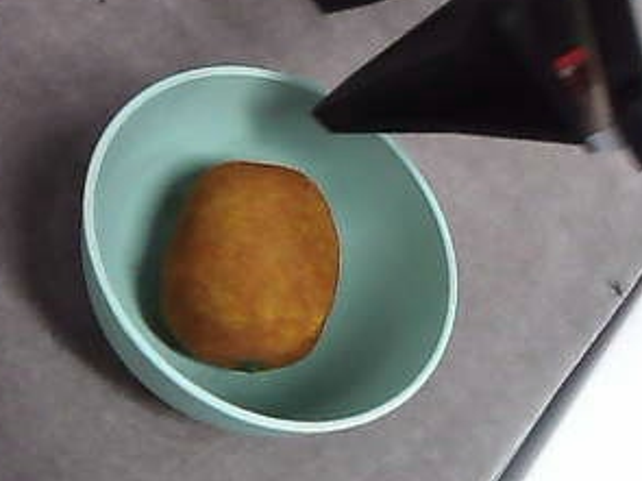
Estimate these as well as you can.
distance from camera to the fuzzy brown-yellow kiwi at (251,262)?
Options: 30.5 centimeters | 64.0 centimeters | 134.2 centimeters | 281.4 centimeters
30.5 centimeters

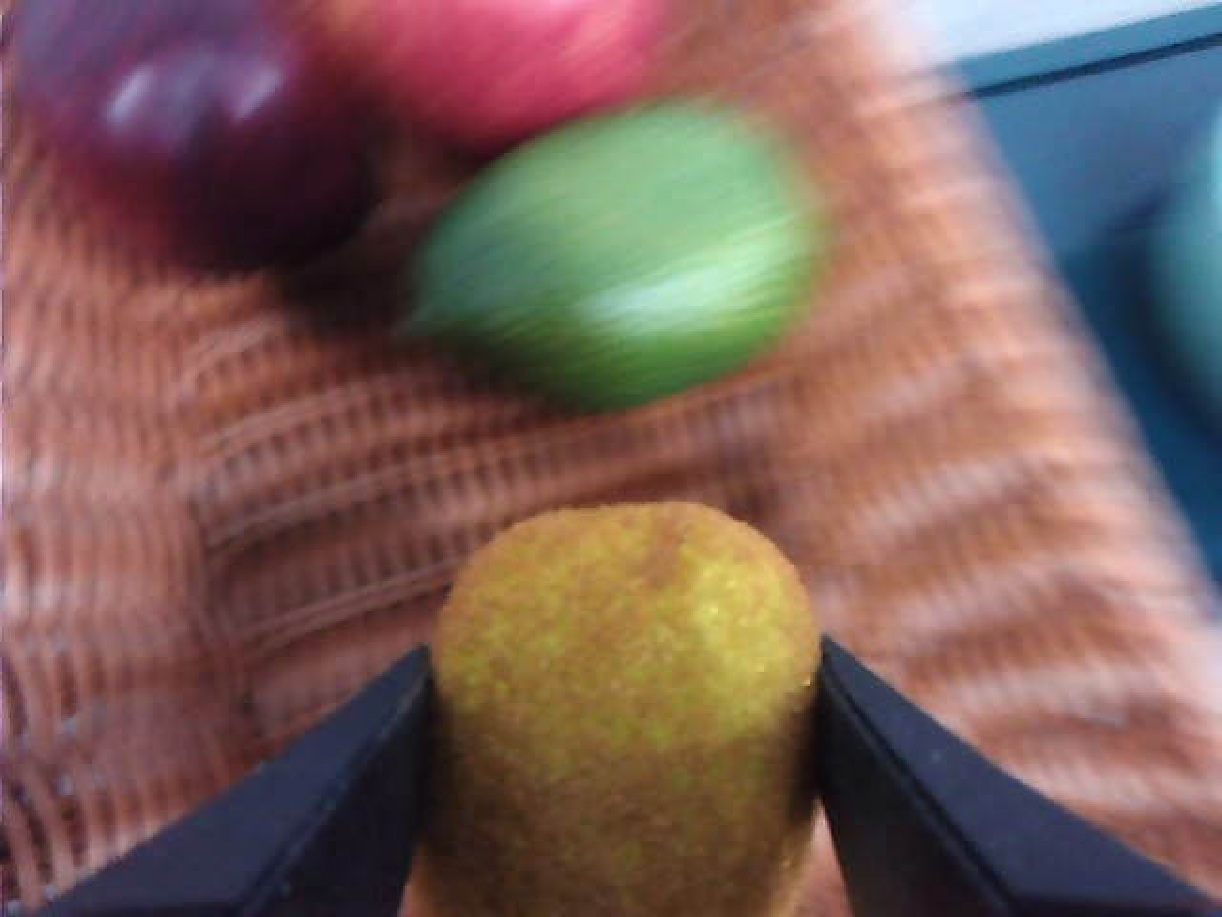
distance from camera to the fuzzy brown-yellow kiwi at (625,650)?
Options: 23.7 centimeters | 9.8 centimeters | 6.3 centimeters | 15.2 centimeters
9.8 centimeters

